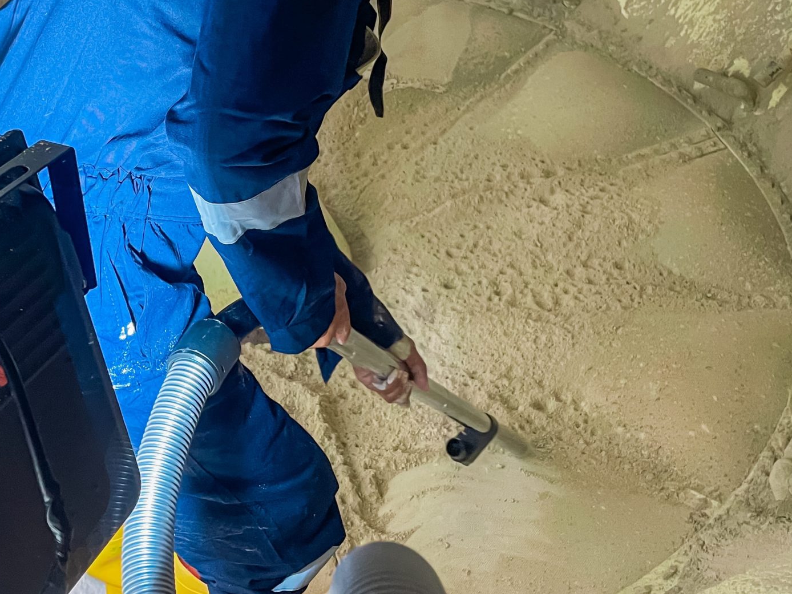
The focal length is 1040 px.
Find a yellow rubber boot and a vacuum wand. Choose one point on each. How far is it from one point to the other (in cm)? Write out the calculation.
Yellow rubber boot: at (116, 588), depth ≈ 171.1 cm
Vacuum wand: at (437, 402), depth ≈ 180.9 cm
Difference across the image ≈ 60.9 cm
Depth difference = 180.9 − 171.1 = 9.8 cm
Distance = √(difference across the image² + depth difference²) = √(60.9² + 9.8²) = 61.7 cm
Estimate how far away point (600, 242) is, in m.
2.199
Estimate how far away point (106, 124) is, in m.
1.432
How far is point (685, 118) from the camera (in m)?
2.502
